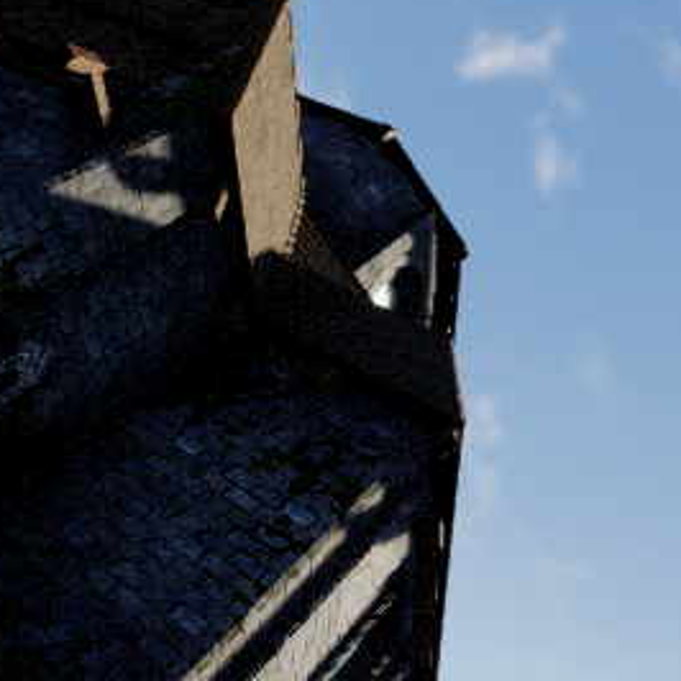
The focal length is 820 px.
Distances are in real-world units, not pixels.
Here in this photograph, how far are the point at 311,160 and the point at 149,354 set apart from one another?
6.32 m

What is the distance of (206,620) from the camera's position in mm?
7509

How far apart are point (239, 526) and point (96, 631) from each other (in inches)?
63.7

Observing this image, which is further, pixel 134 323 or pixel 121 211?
pixel 134 323

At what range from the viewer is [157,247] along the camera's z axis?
9.09 m

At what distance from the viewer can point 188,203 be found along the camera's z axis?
8.90m

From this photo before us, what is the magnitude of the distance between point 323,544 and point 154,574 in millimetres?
1641

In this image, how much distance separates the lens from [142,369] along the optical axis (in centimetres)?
967

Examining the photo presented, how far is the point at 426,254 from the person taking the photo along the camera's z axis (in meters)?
15.8

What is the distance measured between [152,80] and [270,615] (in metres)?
5.67

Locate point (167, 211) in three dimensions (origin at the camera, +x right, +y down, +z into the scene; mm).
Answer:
(-1760, -1319, 8715)

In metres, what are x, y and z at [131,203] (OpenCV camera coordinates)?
(-2.02, -1.33, 8.31)

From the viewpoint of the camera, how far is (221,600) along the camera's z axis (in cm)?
767

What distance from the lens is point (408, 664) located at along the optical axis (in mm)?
11754

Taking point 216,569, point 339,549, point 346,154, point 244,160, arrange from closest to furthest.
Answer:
point 216,569 → point 339,549 → point 244,160 → point 346,154

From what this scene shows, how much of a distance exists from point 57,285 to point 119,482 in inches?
84.3

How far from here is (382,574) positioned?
30.7 feet

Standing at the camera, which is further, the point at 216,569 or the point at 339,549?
the point at 339,549

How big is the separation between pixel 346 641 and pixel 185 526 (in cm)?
282

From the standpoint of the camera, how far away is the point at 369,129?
1524cm

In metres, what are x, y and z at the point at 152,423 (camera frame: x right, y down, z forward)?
(-2.10, 0.96, 9.45)

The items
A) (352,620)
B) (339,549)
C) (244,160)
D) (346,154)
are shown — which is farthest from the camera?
(346,154)

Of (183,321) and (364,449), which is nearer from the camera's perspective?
(364,449)
